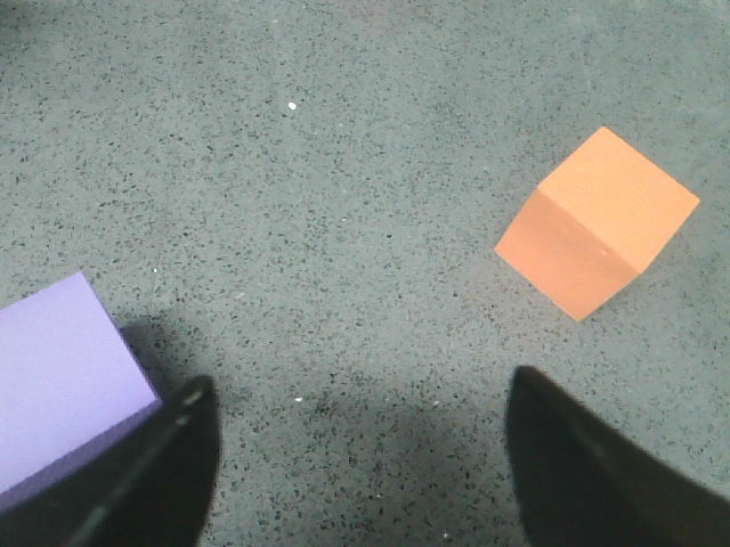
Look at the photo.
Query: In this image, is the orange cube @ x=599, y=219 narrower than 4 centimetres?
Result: Nope.
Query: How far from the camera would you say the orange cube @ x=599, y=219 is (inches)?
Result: About 10.3 inches from the camera.
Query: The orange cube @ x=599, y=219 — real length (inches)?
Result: It measures roughly 3.3 inches.
